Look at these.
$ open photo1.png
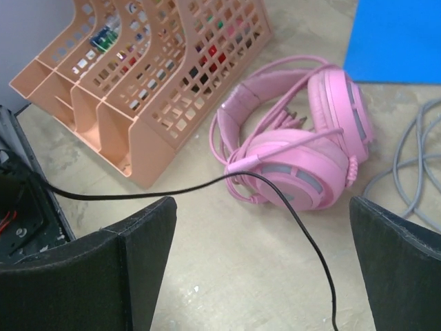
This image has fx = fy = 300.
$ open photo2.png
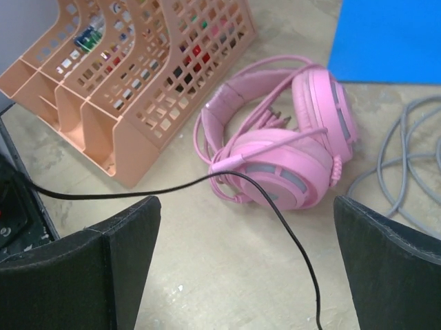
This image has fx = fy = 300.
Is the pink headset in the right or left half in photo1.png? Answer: right
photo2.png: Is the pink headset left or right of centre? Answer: right
